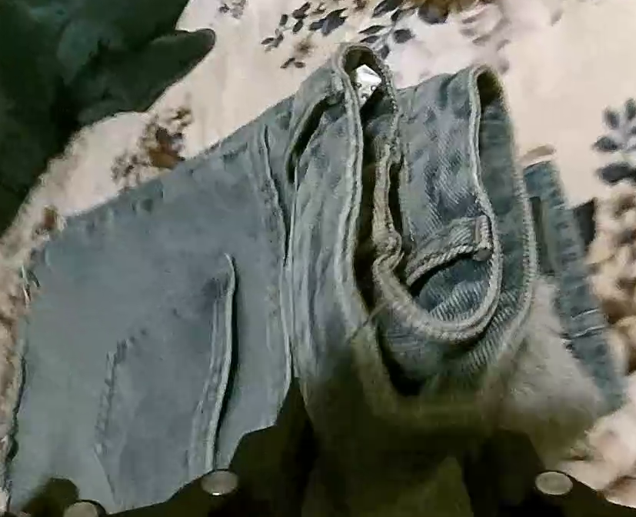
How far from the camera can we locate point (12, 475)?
23.5cm

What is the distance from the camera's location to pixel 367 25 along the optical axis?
481 mm

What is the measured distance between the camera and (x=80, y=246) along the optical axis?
0.951 ft

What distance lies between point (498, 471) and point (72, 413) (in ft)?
0.87

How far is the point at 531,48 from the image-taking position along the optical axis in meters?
0.35

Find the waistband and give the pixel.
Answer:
(427, 241)

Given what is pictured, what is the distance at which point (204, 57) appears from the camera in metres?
0.68

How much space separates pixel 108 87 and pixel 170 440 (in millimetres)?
781

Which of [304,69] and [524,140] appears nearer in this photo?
[524,140]

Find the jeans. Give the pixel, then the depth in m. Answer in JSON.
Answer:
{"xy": [156, 318], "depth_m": 0.236}

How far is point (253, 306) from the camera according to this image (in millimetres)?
191

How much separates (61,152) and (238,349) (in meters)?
0.95

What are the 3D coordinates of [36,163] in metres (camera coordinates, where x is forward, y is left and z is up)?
(0.935, 0.653, 0.216)

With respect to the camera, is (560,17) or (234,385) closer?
(234,385)

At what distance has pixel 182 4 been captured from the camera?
0.79 meters

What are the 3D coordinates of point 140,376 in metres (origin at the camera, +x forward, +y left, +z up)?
(0.234, 0.095, -0.061)

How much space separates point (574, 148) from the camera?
0.30m

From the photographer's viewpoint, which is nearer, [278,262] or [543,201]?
[278,262]

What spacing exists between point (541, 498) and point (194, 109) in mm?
661
